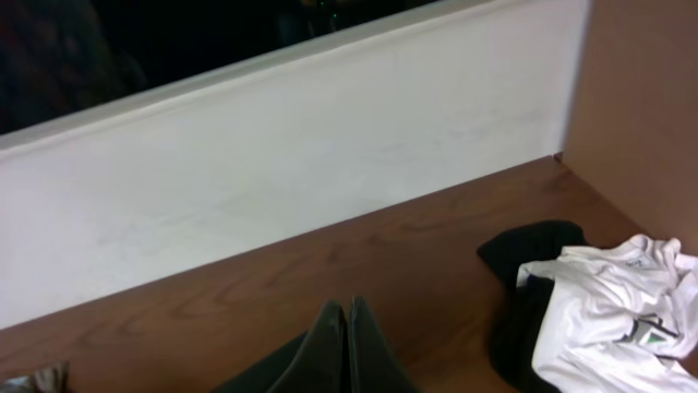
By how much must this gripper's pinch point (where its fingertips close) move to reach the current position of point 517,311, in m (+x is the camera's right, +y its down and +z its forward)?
(0.243, 0.130, 0.403)

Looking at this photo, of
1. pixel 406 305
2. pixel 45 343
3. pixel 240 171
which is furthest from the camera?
pixel 45 343

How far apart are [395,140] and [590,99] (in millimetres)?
379

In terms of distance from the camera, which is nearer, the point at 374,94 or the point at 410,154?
the point at 374,94

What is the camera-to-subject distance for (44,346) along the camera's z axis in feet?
2.347

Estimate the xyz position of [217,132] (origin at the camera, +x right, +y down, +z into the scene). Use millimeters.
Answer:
(-222, -107, 612)

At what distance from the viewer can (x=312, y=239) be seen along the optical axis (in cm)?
78.0

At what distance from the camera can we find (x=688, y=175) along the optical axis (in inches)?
20.44

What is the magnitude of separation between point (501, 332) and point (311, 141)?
442 millimetres

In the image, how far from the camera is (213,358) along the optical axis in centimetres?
61.7

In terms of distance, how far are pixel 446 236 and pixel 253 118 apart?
1.416 ft

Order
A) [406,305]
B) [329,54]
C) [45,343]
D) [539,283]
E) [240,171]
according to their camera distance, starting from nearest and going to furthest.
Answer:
[539,283], [329,54], [406,305], [240,171], [45,343]

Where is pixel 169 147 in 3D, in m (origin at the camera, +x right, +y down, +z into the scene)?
(-0.305, -0.081, 0.610)

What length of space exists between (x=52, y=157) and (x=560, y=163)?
989mm

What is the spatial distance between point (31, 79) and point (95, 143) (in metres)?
0.227

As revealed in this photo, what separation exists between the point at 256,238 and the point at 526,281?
1.739ft

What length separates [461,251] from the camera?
672 millimetres

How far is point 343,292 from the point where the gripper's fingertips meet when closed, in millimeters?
588

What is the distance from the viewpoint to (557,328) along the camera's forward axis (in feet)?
1.478

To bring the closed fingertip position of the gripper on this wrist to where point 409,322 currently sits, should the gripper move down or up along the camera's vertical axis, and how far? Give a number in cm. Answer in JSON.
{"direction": "down", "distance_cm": 17.9}

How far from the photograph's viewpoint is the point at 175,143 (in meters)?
0.608

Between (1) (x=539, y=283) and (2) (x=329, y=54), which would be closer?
(1) (x=539, y=283)

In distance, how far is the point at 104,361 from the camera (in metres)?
0.659

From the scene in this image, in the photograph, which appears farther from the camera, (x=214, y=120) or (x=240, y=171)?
(x=240, y=171)

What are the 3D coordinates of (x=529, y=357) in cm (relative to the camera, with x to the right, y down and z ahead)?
(23.8, 21.1, 45.5)

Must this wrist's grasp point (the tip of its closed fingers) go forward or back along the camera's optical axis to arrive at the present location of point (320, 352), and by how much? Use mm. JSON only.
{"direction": "back", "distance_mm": 30}

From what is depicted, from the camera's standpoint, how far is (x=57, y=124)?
1.886 feet
